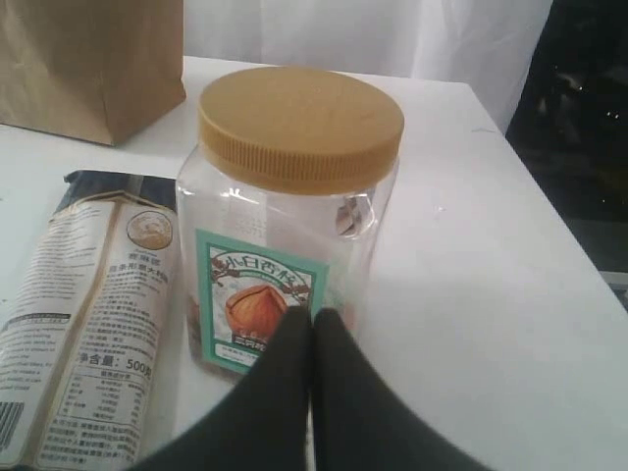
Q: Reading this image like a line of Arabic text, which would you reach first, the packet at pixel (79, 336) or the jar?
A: The jar
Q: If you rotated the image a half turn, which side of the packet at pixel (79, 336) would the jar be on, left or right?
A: Left
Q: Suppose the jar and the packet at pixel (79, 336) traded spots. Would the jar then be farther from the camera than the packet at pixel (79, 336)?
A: Yes
